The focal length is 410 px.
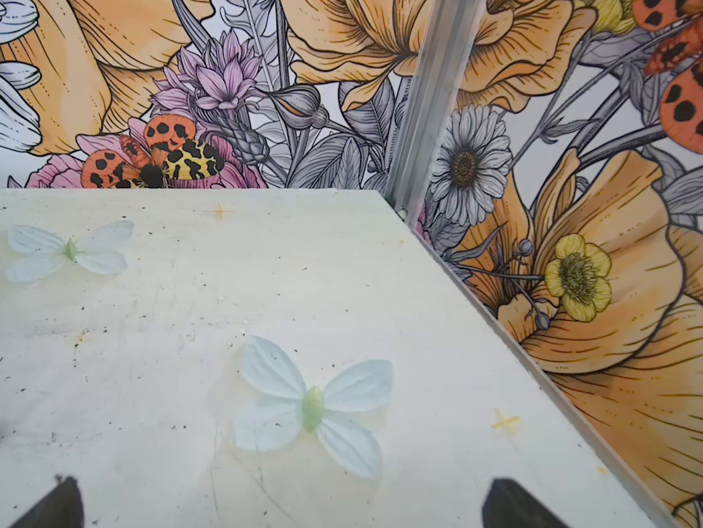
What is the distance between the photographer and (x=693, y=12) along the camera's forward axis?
0.292 meters

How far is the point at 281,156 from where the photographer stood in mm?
486

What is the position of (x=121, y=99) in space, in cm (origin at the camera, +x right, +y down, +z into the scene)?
(-23.3, -15.5, 38.2)

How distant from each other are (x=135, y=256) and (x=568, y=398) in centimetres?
38.4

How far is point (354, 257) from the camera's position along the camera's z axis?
1.287 feet

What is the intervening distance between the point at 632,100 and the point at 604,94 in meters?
0.022

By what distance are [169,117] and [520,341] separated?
412 mm

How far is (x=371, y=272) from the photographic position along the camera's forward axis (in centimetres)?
37.9

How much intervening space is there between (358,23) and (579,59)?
0.208m

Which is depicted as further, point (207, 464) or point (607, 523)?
point (607, 523)

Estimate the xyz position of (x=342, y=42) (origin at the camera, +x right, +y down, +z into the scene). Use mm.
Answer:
(-14, -220, 443)

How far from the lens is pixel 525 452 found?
0.864 feet

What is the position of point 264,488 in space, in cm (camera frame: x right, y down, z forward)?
(-4.6, 10.8, 20.4)

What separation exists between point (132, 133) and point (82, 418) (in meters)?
0.299

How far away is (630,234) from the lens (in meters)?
0.329

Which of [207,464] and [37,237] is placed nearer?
[207,464]

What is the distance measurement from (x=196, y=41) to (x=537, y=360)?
0.429m

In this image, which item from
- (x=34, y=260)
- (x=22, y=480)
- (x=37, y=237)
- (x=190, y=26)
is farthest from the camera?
(x=190, y=26)

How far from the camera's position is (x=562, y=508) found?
240mm

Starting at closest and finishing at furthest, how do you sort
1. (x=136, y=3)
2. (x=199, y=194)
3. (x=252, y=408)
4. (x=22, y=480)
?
1. (x=22, y=480)
2. (x=252, y=408)
3. (x=136, y=3)
4. (x=199, y=194)

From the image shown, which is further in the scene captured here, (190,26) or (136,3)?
(190,26)

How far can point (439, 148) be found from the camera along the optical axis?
514 mm

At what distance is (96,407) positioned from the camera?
0.212 meters
